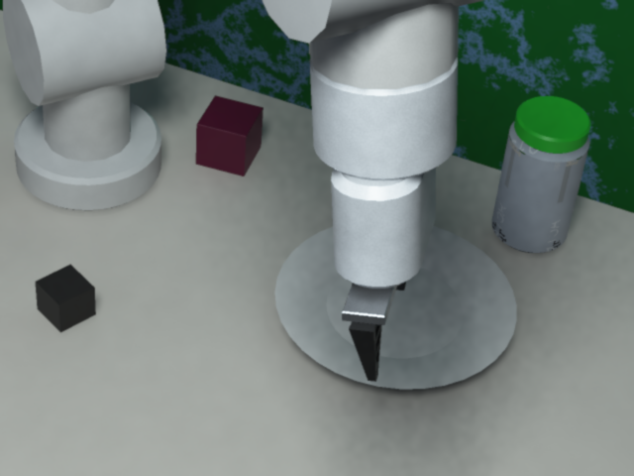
How far apart, point to point, are the plate at pixel (423, 318) and the jar at pixel (541, 174)? Use cm.
=> About 14.8 cm.
How far apart, point to point, are the point at (517, 139) and the point at (569, 118)? Use cm.
=> About 4.4 cm.
How far apart, point to point, are the block at pixel (229, 135) and the point at (191, 363)? Use cm.
=> About 23.1 cm.
How far apart, point to point, are the point at (128, 67) and the point at (525, 231)? Use cm.
=> About 34.8 cm.
